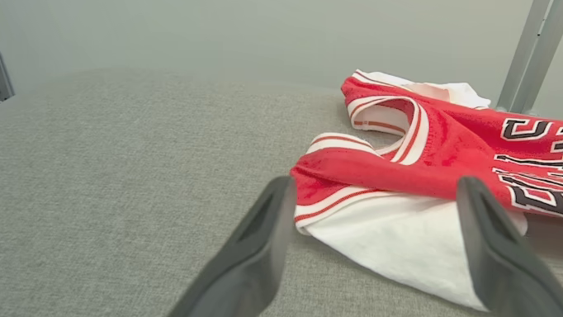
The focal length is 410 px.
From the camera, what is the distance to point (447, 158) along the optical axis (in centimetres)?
28.2

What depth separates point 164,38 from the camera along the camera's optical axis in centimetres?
78.4

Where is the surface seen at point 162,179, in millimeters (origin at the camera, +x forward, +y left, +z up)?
(298, 80, -15)

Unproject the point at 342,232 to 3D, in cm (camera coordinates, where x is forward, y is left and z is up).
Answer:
(23.0, -3.5, -4.3)

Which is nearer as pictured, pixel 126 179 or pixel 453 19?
pixel 126 179

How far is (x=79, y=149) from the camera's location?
333mm

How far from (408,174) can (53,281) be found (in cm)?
19.9

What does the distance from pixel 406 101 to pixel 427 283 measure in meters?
0.17

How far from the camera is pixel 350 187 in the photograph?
0.809ft

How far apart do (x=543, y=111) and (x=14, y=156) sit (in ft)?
2.72

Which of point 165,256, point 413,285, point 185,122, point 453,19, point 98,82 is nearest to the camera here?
point 413,285

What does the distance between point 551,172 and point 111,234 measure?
0.29 meters

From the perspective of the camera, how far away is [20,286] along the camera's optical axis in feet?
0.75

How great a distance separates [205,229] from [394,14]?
579mm

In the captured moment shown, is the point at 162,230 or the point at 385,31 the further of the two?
the point at 385,31

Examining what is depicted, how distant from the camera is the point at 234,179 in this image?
29.6cm

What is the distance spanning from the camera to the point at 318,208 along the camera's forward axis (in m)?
0.24

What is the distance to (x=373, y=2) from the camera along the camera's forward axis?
2.255 ft

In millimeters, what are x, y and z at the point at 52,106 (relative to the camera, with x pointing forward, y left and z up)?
(405, 202, 47)

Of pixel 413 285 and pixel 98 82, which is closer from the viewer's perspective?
pixel 413 285

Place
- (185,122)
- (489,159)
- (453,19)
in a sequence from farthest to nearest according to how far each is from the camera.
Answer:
(453,19) > (185,122) > (489,159)

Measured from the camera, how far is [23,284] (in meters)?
0.23

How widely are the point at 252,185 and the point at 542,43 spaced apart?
26.30 inches
